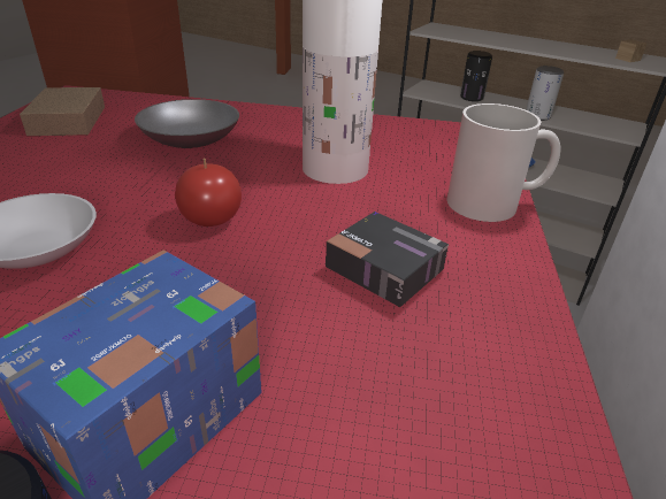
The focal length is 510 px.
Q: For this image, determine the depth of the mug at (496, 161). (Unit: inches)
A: 21.2 inches
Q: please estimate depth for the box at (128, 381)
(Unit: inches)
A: 10.4 inches
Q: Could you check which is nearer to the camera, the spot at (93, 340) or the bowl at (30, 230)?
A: the spot at (93, 340)
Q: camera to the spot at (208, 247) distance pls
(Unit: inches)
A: 20.4 inches
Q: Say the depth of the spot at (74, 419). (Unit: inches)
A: 9.6 inches
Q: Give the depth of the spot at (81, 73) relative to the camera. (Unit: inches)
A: 68.0 inches
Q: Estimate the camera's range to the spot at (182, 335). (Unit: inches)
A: 11.5 inches
